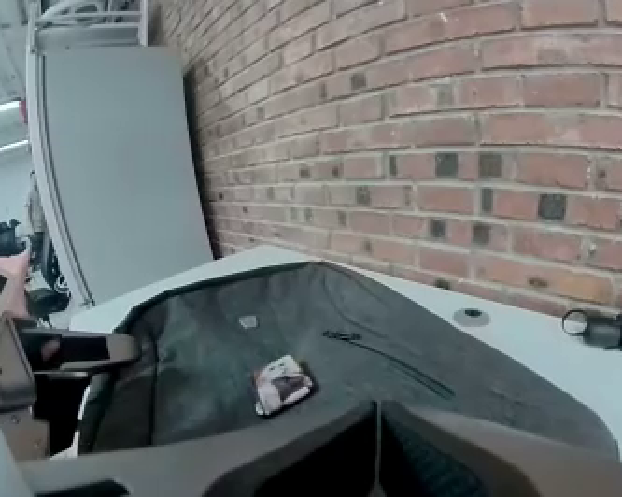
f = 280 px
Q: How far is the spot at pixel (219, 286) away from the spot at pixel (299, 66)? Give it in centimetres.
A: approx. 55.3cm
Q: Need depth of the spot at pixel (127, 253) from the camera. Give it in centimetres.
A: approx. 98.8cm
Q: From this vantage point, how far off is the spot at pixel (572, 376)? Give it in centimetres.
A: approx. 22.4cm
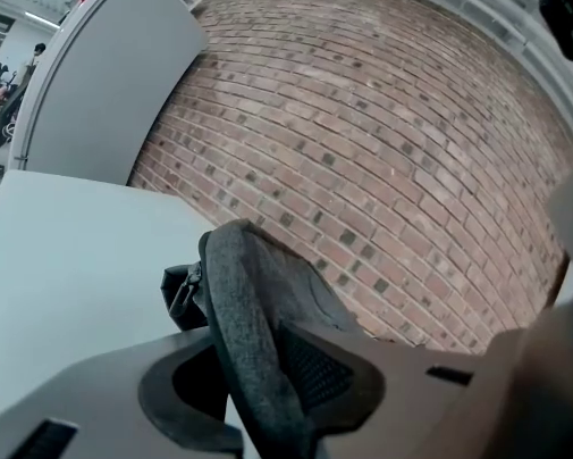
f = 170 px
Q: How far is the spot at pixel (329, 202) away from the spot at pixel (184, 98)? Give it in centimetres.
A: approx. 84.6cm
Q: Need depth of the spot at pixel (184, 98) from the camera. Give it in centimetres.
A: approx. 63.7cm
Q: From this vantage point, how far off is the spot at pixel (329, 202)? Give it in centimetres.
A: approx. 53.6cm
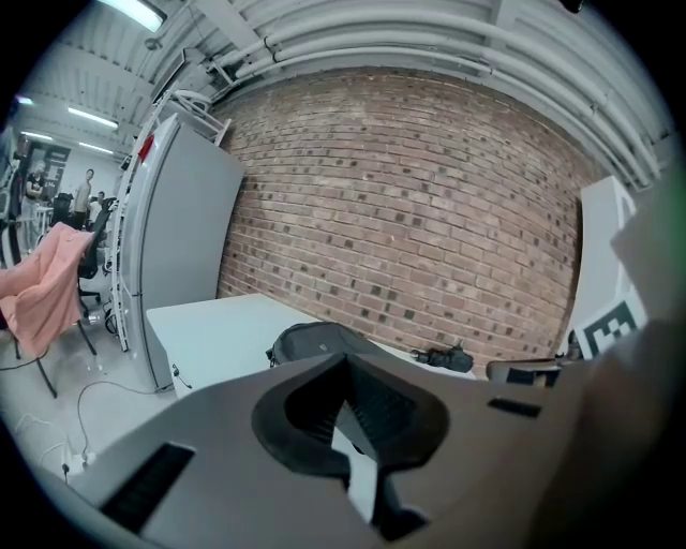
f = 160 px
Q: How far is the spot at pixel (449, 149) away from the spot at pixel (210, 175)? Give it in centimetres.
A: approx. 126.0cm
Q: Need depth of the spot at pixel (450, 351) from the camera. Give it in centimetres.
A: approx. 59.1cm
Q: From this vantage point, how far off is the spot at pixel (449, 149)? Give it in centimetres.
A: approx. 60.4cm
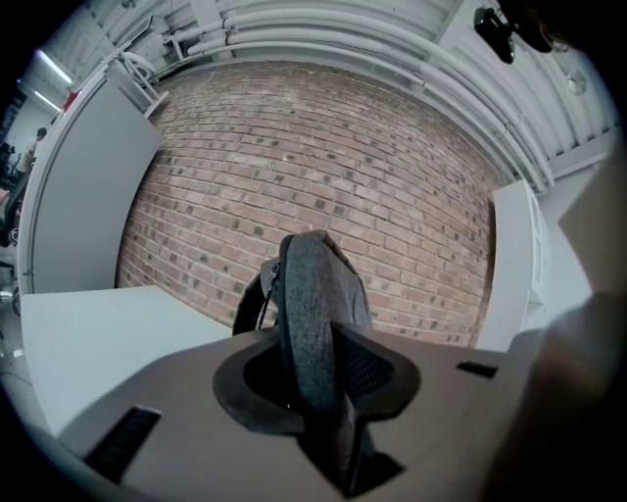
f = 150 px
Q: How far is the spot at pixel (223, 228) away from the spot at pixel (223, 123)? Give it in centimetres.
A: approx. 63.1cm
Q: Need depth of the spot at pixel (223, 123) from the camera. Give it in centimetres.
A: approx. 59.4cm
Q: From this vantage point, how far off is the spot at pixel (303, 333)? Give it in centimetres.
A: approx. 8.4cm
